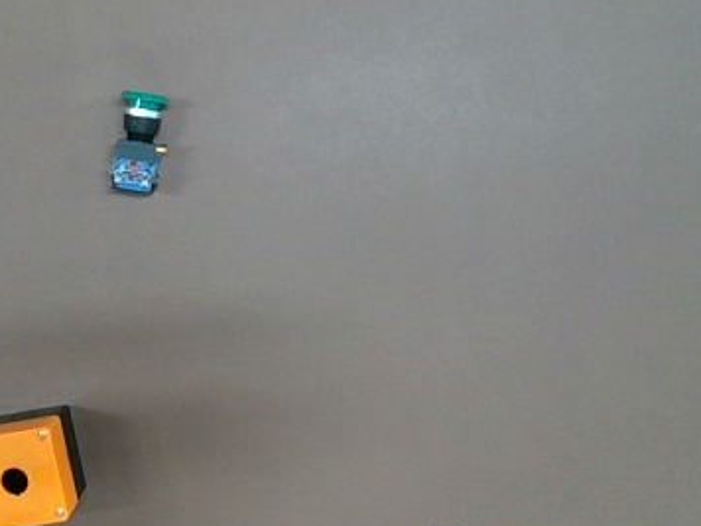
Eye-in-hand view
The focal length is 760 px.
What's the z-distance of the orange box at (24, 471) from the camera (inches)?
22in
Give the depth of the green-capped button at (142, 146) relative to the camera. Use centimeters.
59cm
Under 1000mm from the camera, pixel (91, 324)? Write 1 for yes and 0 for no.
1
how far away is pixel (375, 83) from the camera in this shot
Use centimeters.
62cm
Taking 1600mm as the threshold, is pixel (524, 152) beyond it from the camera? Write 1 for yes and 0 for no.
0
